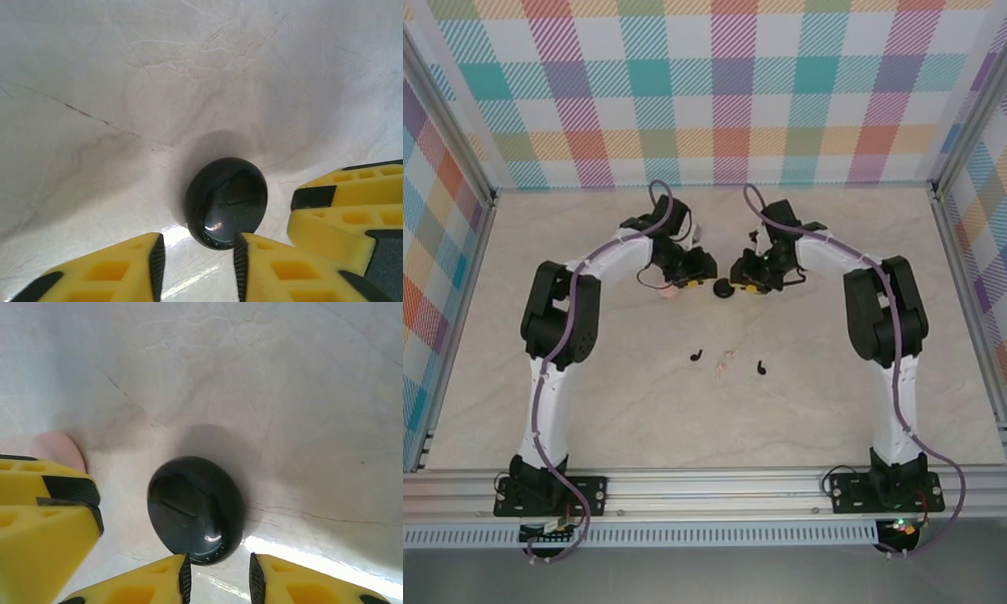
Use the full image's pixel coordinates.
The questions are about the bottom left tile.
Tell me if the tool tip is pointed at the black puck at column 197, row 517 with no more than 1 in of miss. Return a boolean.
True
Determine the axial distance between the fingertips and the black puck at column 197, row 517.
1.8 cm
